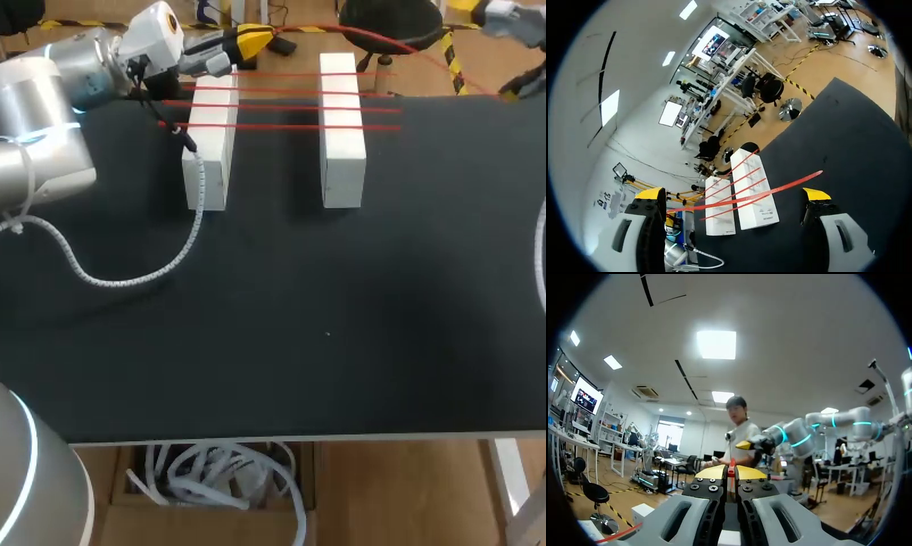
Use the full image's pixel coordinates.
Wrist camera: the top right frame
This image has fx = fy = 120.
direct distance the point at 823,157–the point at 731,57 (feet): 6
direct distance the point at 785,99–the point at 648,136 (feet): 11
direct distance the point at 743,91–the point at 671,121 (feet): 6
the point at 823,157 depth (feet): 1
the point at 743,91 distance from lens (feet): 4
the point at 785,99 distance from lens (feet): 5
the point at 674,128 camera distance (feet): 12
